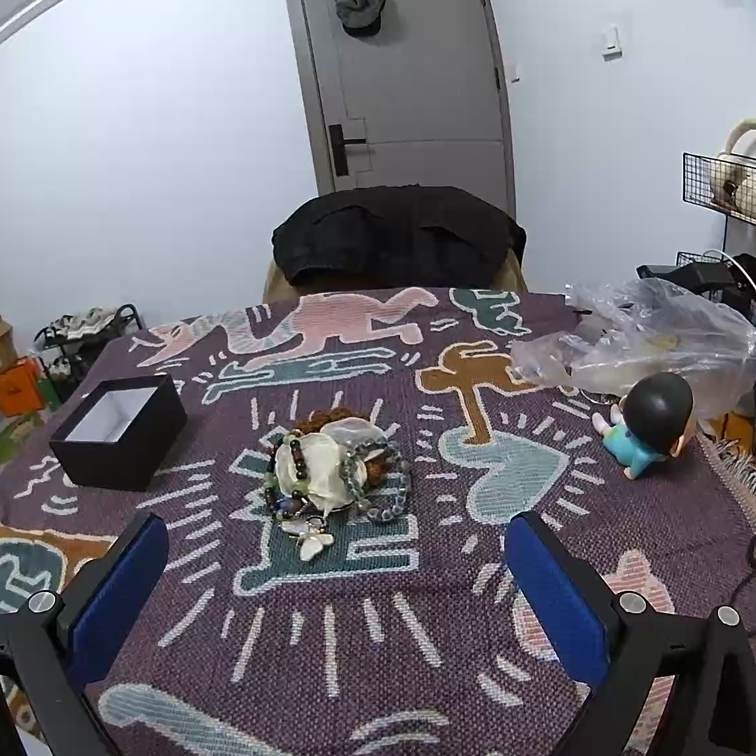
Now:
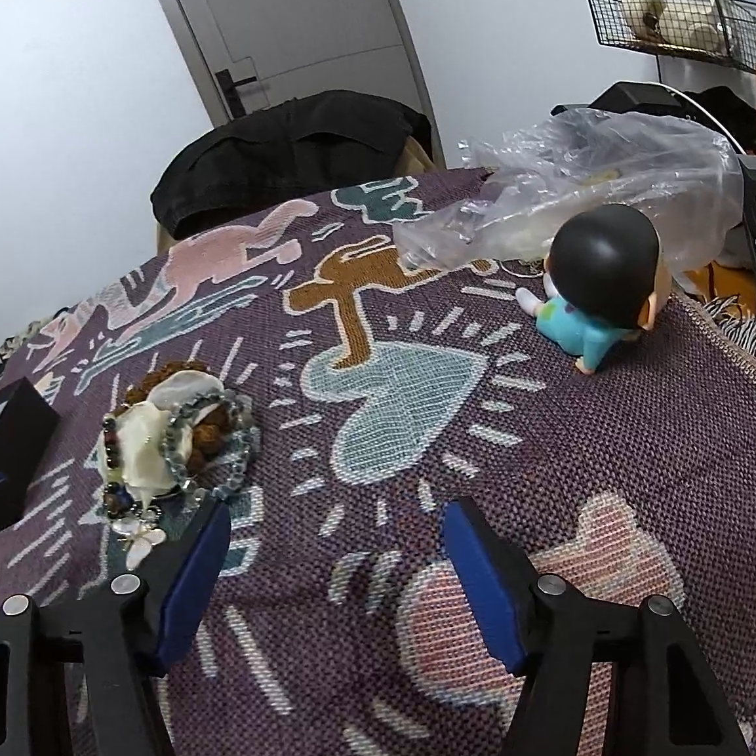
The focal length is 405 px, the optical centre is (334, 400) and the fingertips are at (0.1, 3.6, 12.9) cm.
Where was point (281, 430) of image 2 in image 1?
[427, 479]
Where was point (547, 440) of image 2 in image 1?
[604, 514]
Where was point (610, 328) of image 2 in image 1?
[651, 452]
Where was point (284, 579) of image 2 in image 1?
[446, 575]
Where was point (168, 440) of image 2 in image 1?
[349, 468]
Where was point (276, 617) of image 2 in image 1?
[434, 602]
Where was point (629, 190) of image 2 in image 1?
[682, 362]
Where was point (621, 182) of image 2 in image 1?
[678, 354]
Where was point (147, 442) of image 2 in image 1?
[335, 467]
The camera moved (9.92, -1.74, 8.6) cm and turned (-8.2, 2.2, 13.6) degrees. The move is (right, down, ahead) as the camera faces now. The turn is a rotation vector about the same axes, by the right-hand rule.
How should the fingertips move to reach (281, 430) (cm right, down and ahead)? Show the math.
In image 1: (427, 479)
Lens distortion: small
Without the rotation = (427, 479) rotated by (8.2, -2.2, -13.6) degrees = (419, 399)
Disparity in x = 419 - 281 = 138 px
Pixels from centre = 419 - 334 = 85 px
Depth = (focal length × move right - pixels from centre × move ahead) / disparity = (405 × 9.92 - 85 × 8.6) / 138 = (4017.6 - 731) / 138 = 3286.6 / 138 = 23.8 cm
Right of the camera = (x - centre x) × depth / focal length = (281 - 334) × 23.8 / 405 = -3.1 cm
Down from the camera = (y - centre y) × depth / focal length = (430 - 400) × 23.8 / 405 = 1.8 cm
From the fingertips = (right, down, depth) - fingertips = (-3.1, 1.8, 23.8) - (0.1, 3.6, 12.9) = (-3.2, -1.8, 10.9) cm
Between the fingers? no
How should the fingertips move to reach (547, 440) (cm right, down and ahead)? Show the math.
In image 1: (604, 514)
Lens distortion: too large to triangulate
Estimated depth ≈ 16.9 cm
Right of the camera ≈ 9.8 cm
Down from the camera ≈ 1.8 cm
From the fingertips = (right, down, depth) - fingertips = (9.8, 1.8, 16.9) - (0.1, 3.6, 12.9) = (9.7, -1.8, 4.0) cm
Between the fingers? no
